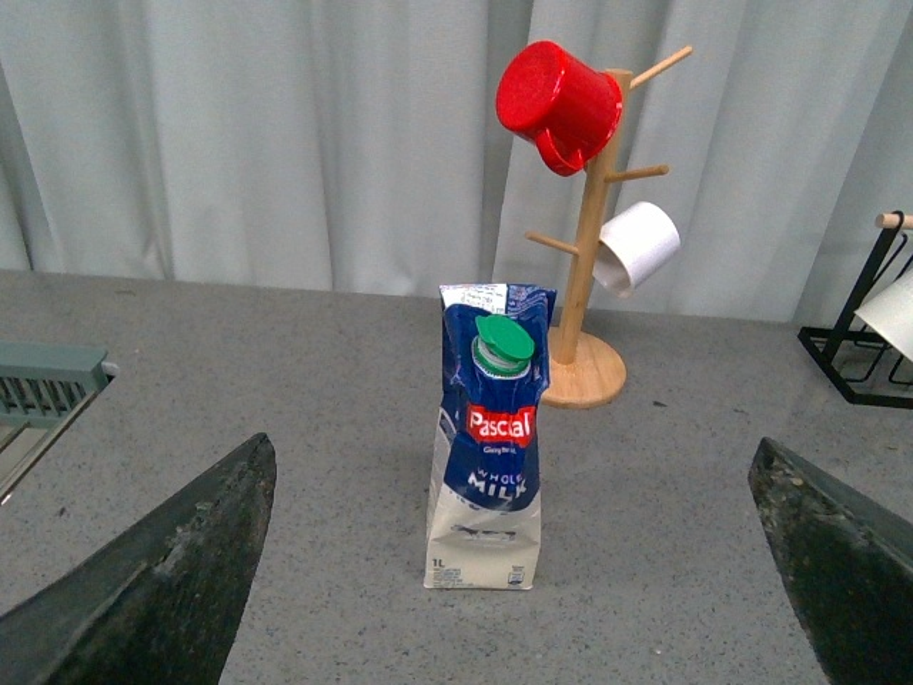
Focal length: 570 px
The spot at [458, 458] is 13.2 centimeters above the work surface.
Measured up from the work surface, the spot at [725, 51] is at 30.0 centimeters.
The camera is 35.0 centimeters above the work surface.
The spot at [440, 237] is 8.4 centimeters above the work surface.
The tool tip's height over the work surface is 27.8 centimeters.
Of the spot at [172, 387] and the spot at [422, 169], the spot at [422, 169] is higher.
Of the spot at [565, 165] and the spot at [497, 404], the spot at [497, 404] is lower.
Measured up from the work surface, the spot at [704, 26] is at 32.0 centimeters.
